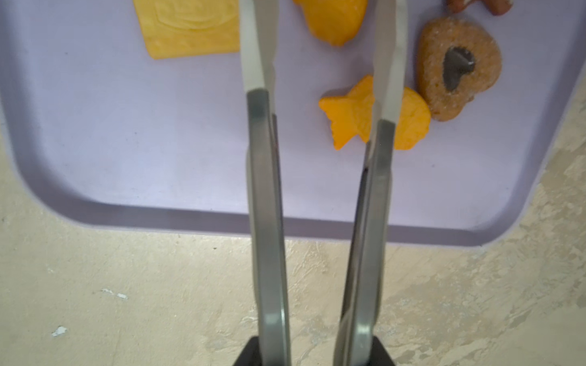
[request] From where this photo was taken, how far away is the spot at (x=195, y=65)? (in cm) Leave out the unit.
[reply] 15.5
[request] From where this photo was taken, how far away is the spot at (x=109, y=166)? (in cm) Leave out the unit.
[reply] 16.8
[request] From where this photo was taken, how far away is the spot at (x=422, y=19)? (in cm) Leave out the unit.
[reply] 15.4
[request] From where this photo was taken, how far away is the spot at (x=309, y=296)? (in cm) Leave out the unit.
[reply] 20.8
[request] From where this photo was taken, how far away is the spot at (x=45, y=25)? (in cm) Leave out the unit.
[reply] 14.6
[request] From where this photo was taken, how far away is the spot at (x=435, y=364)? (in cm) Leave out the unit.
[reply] 24.5
